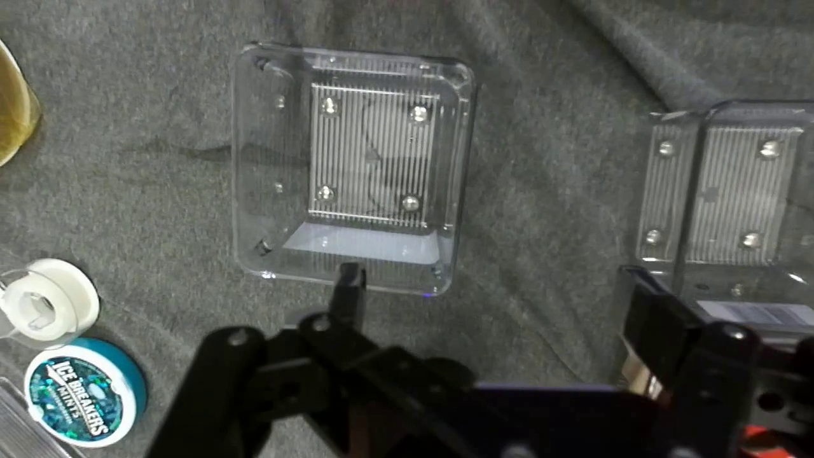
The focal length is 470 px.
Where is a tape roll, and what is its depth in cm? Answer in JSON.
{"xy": [51, 302], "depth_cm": 30.5}
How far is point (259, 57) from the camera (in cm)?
26.7
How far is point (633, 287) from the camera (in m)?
0.150
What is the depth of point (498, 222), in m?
0.278
